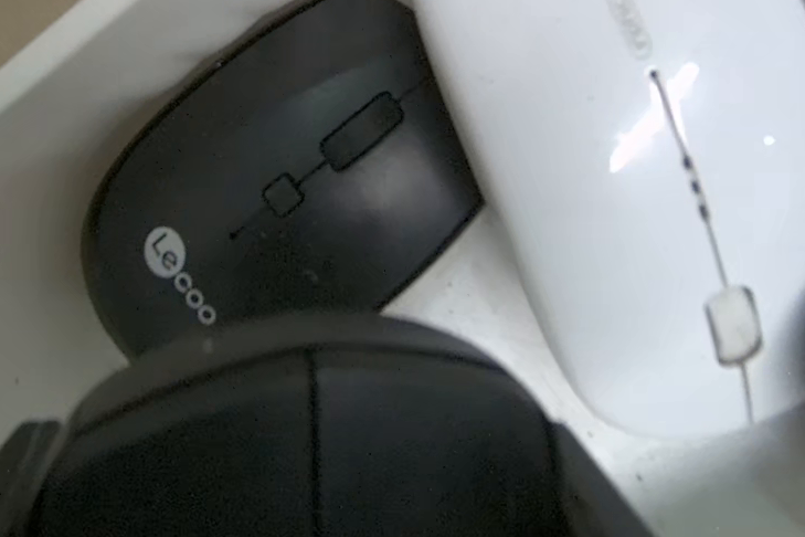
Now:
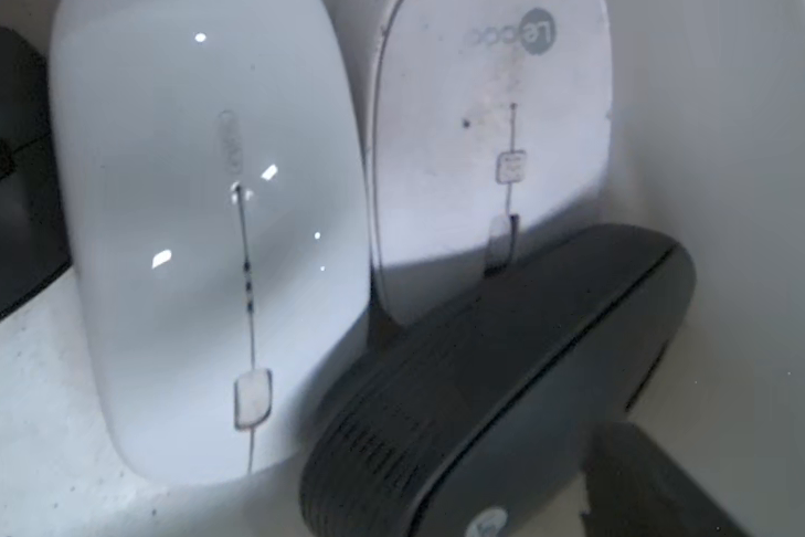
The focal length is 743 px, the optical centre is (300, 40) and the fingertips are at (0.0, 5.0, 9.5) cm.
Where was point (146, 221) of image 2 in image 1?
[551, 134]
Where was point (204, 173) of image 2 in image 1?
[606, 64]
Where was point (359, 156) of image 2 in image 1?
[804, 13]
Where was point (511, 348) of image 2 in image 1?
out of view
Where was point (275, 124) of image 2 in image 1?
out of view
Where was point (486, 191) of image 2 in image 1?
out of view
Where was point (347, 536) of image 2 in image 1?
out of view
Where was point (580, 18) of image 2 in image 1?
out of view
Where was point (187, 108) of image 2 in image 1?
out of view
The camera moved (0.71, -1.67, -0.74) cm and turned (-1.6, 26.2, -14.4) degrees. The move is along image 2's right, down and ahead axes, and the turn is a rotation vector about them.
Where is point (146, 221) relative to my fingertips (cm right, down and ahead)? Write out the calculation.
In image 1: (551, 134)
Lens distortion: small
With the camera's turn undone = (551, 134) rotated by (1.6, -26.2, 14.4) degrees = (178, 125)
Disparity in y = 125 − 221 = -96 px
Pixels from centre = 125 − 40 = 85 px
Depth = (focal length × move down − pixels from centre × move ahead) / disparity = (743 × (-1.67) − 85 × (-0.74)) / (-96) = (-1240.81 − (-62.9)) / (-96) = -1177.91 / (-96) = 12.3 cm
Right of the camera ≈ -2.6 cm
Down from the camera ≈ 2.8 cm
From the fingertips = (right, down, depth) − fingertips = (-2.6, 2.8, 12.3) − (0.0, 5.0, 9.5) = (-2.6, -2.2, 2.8) cm
Would the fingertips close on that exact spot? no
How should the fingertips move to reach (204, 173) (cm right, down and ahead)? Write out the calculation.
In image 1: (606, 64)
Lens distortion: small
With the camera's turn undone = (606, 64) rotated by (1.6, -26.2, 14.4) degrees = (242, 71)
Disparity in y = 71 − 173 = -102 px
Pixels from centre = 71 − 40 = 31 px
Depth = (focal length × move down − pixels from centre × move ahead) / disparity = (743 × (-1.67) − 31 × (-0.74)) / (-102) = (-1240.81 − (-22.94)) / (-102) = -1217.87 / (-102) = 11.9 cm
Right of the camera ≈ -1.5 cm
Down from the camera ≈ 2.0 cm
From the fingertips = (right, down, depth) − fingertips = (-1.5, 2.0, 11.9) − (0.0, 5.0, 9.5) = (-1.5, -3.0, 2.4) cm
Would the fingertips close on that exact spot? no
